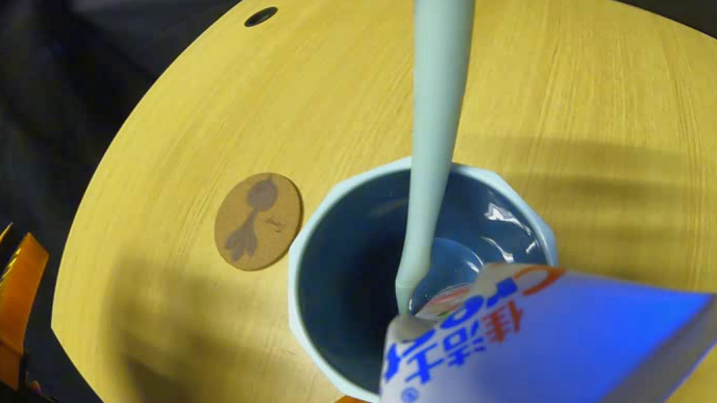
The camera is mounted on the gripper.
The camera is separated from point column 176, row 282 by 26.7 cm.
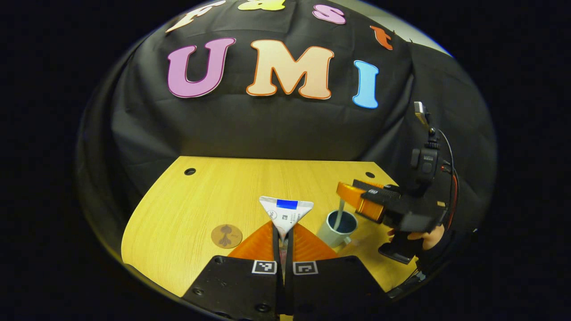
The camera is separated from point column 233, row 248 by 27.0 cm.
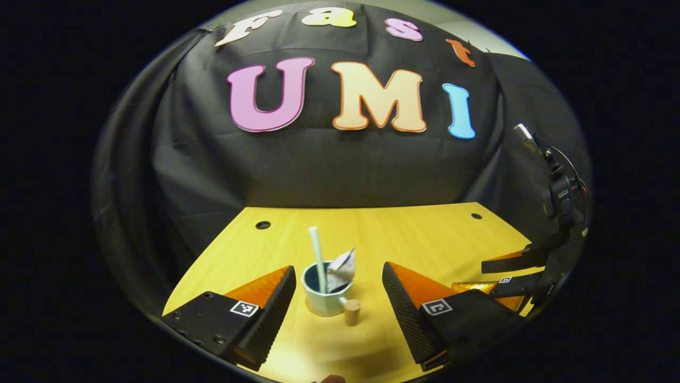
The camera is separated from point column 306, row 136 by 52.5 cm.
